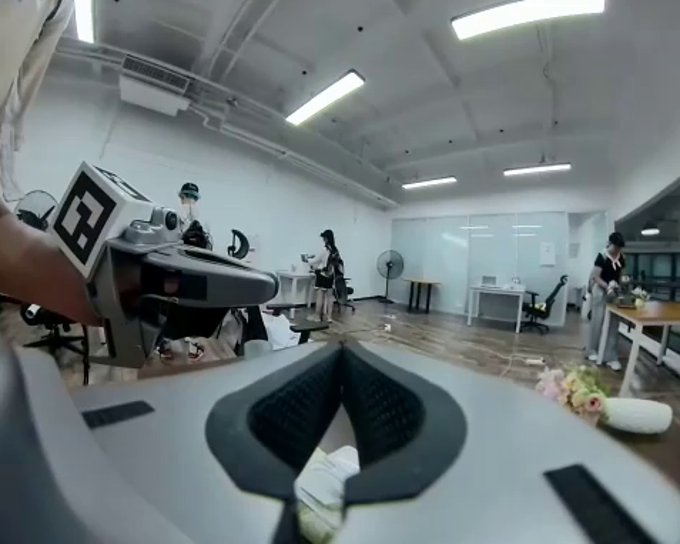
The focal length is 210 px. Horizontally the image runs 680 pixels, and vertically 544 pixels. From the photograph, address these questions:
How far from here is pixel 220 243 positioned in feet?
10.22

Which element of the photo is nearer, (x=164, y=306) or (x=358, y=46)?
(x=164, y=306)

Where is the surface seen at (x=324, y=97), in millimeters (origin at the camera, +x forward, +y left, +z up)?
(1877, 182, 1880)

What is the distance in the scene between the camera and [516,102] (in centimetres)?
212.4

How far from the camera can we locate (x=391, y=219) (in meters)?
5.98

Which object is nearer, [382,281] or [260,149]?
[260,149]

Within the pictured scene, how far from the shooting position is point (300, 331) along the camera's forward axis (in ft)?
4.11

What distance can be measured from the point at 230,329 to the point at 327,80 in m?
3.88

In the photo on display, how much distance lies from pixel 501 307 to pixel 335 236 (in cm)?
385.9

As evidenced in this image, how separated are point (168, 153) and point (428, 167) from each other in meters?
5.39

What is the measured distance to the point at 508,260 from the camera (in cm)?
380.9

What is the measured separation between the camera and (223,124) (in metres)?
2.40

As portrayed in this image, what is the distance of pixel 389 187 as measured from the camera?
552.9cm

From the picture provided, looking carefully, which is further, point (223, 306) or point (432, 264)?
point (432, 264)

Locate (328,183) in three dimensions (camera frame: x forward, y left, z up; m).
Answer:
(4.452, 0.257, 1.936)

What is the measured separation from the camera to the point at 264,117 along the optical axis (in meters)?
2.89

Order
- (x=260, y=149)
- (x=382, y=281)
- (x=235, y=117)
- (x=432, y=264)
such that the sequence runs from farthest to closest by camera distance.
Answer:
(x=382, y=281)
(x=432, y=264)
(x=260, y=149)
(x=235, y=117)

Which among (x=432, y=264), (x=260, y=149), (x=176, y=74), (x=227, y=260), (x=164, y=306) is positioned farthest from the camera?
(x=432, y=264)

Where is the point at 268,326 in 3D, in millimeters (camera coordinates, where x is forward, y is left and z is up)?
(1498, 503, -392)

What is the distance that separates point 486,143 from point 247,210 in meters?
4.71

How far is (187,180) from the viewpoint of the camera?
104.44 inches

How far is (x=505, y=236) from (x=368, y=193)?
10.821ft

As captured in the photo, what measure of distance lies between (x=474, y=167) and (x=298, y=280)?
480.7 cm
